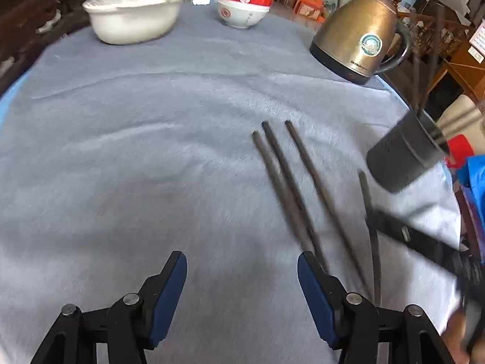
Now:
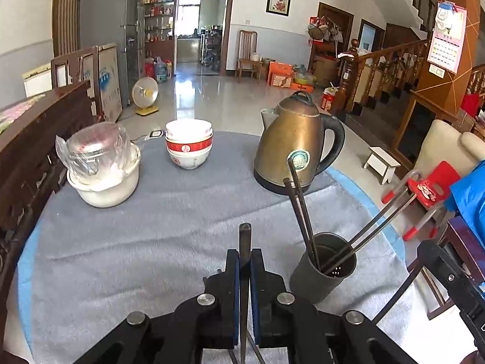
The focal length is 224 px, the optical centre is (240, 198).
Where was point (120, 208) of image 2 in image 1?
[149, 44]
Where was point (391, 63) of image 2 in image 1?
[428, 30]
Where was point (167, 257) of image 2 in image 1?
[214, 91]
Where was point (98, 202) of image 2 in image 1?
[122, 32]
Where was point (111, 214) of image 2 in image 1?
[135, 49]
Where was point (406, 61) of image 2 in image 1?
[444, 36]
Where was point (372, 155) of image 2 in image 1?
hidden
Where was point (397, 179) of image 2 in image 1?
hidden
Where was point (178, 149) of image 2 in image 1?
out of view
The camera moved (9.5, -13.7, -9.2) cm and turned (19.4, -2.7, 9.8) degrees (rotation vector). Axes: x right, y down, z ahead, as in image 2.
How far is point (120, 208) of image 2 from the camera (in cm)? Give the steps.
In image 1: (149, 44)
Lens distortion: too large to triangulate
Depth ≈ 43.6 cm
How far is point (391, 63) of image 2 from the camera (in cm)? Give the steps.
In image 1: (428, 30)
Lens distortion: too large to triangulate
Depth ≈ 225.4 cm
